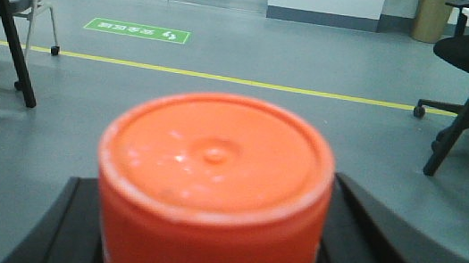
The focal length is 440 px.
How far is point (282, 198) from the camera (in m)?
0.074
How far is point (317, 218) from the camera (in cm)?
7.8
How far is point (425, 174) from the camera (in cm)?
195.9
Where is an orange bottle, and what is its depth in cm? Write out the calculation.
Pixel: (215, 179)
Endpoints: (101, 203), (328, 203)
Size in pixels = 328 - 101 = 227 px
Real size ≈ 4.0 cm
Distance = focal length · real size / size in pixels = 440 · 4.0 / 227 = 7.8 cm
